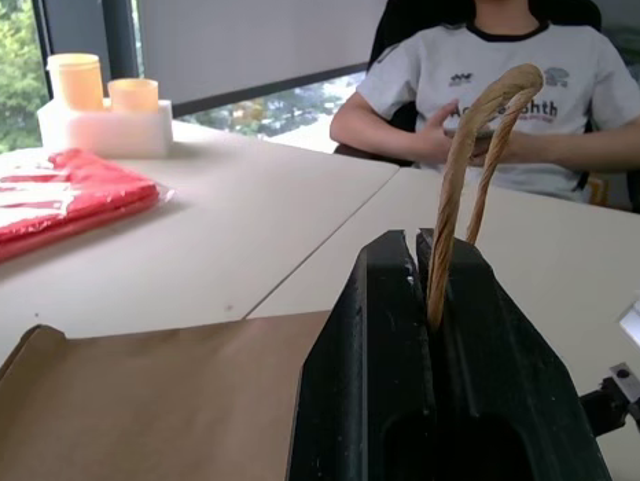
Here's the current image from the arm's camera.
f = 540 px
**Question:** how far between pixel (423, 294) and pixel (304, 226)
Measure in meters.
**Answer:** 0.474 metres.

**Question:** Calculate the distance from pixel (105, 292) to pixel (63, 248). Measure in meters.
**Answer:** 0.087 metres.

**Question:** So how far away from us is pixel (463, 253) in this picture? Measure in meters.
**Answer:** 0.077 metres.

**Question:** Note to self: check how much farther pixel (304, 226) is from the camera than pixel (423, 294). Measure in meters.
**Answer:** 0.473 metres.

